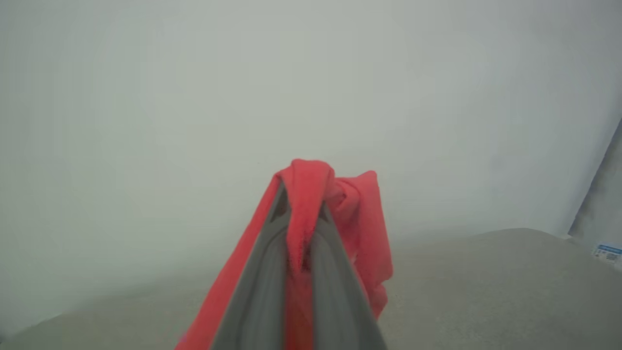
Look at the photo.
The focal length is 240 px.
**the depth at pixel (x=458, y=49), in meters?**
0.521

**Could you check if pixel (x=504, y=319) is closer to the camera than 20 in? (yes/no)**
Yes.

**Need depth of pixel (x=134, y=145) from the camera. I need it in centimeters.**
45.6

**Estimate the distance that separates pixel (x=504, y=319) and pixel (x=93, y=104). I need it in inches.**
30.3

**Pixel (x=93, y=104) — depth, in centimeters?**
41.9

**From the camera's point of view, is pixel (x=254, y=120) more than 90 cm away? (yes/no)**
No.

